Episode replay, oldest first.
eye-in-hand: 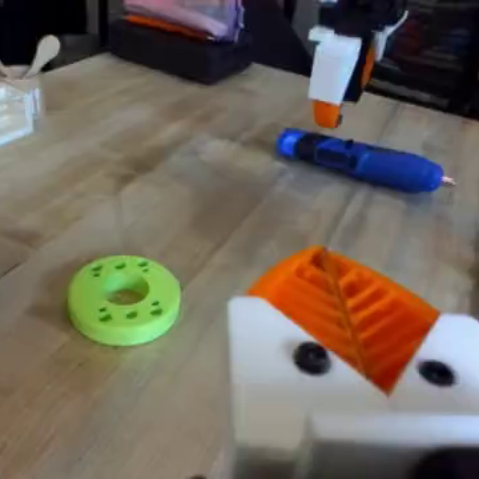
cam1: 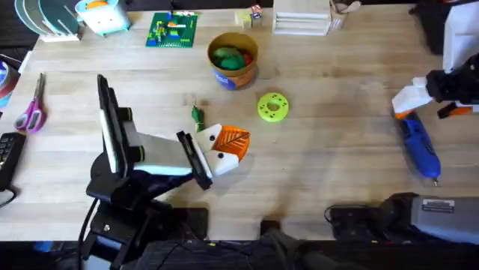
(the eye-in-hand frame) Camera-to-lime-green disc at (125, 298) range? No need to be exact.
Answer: 39 cm
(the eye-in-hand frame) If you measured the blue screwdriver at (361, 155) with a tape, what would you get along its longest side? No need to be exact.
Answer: 21 cm
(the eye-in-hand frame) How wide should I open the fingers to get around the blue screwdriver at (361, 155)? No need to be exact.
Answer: 5 cm
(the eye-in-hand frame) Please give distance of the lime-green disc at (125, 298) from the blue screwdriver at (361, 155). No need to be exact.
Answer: 37 cm
